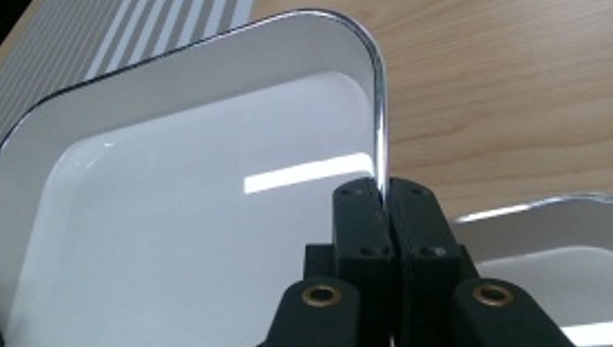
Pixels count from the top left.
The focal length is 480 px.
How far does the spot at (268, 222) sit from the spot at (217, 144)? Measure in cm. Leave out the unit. 4.1
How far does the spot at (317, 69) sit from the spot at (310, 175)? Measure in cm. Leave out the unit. 3.9
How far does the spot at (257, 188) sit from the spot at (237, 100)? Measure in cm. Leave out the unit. 3.9
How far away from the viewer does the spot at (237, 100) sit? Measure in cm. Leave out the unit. 18.7
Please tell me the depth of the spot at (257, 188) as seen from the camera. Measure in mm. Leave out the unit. 169
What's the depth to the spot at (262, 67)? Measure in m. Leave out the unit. 0.176
